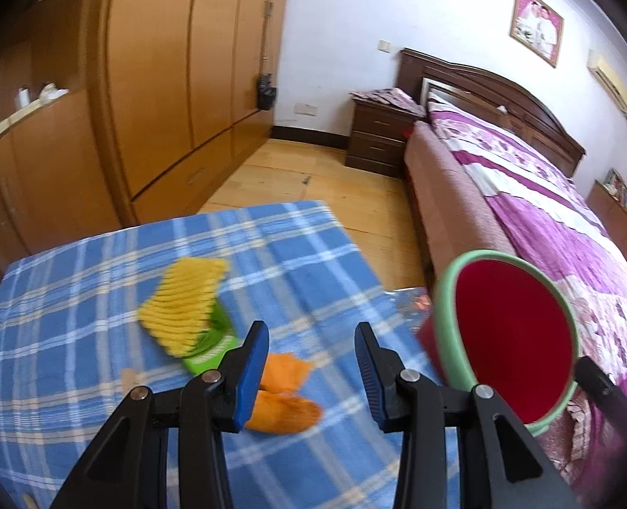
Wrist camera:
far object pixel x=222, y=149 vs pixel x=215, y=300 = Pixel x=222, y=149
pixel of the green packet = x=212, y=345
